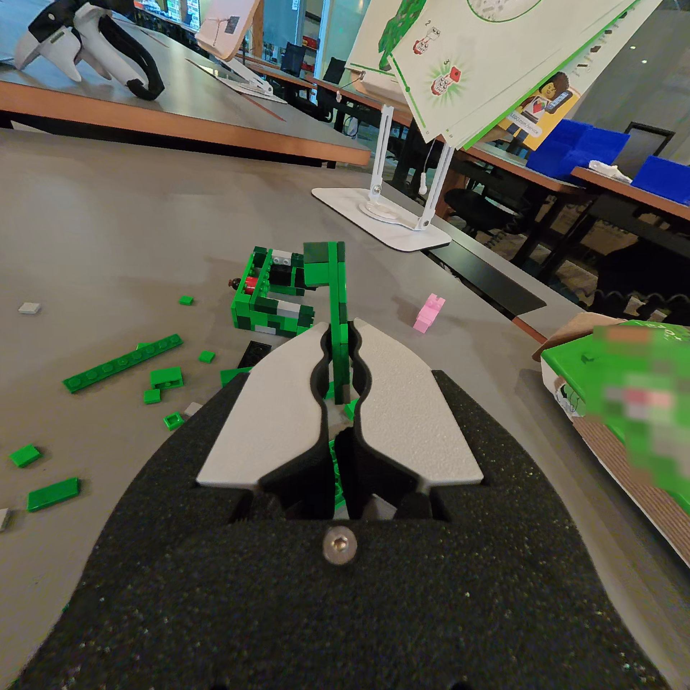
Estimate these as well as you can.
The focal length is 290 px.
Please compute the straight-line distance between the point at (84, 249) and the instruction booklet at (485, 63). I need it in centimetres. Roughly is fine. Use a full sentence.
A string stretched from the point at (84, 249) to the instruction booklet at (485, 63) would measure 42 cm.

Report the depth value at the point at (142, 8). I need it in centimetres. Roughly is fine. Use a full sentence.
The point at (142, 8) appears at a camera distance of 415 cm.

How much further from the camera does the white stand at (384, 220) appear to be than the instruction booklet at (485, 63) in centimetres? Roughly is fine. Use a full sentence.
The depth of the white stand at (384, 220) exceeds that of the instruction booklet at (485, 63) by 19 cm.

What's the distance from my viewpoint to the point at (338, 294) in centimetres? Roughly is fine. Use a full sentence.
The picture puts the point at (338, 294) at a depth of 11 cm.

